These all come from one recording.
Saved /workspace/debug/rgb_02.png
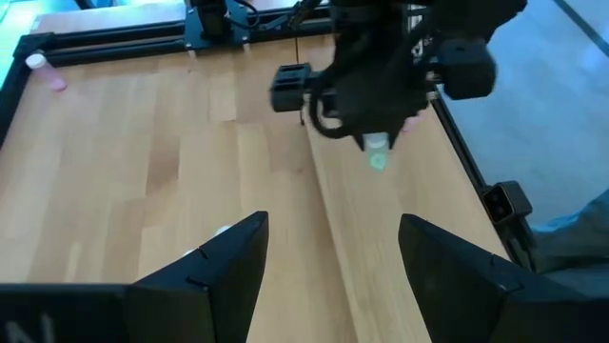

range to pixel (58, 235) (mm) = 427
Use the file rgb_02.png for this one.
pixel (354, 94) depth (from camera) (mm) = 213
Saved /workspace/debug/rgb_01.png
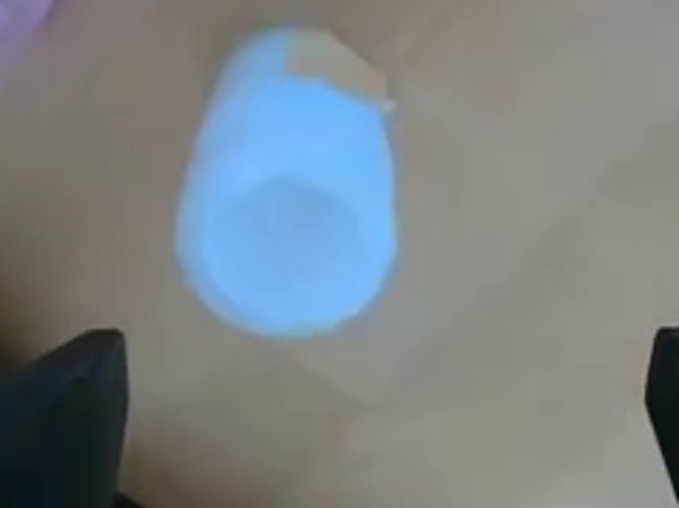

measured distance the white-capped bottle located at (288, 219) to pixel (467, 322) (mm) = 97
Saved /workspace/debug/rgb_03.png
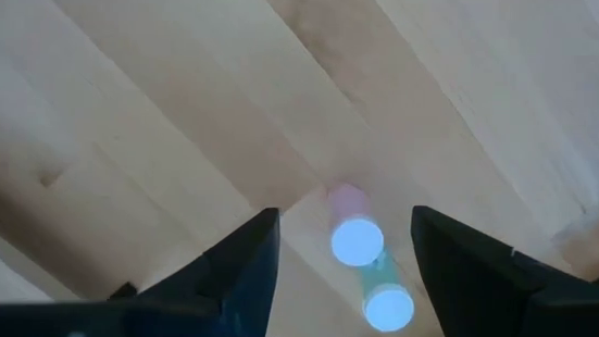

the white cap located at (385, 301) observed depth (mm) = 185
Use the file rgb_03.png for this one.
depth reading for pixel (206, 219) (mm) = 243
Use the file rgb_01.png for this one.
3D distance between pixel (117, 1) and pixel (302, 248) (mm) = 80
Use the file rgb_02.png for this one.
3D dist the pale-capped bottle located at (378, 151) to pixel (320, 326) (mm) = 219
